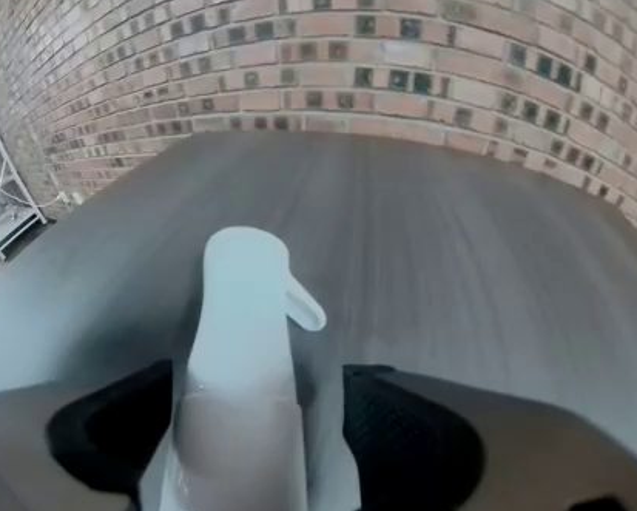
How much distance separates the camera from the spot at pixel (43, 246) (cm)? 16.9
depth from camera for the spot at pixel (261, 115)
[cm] 57.4
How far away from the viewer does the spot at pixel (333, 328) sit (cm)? 14.8
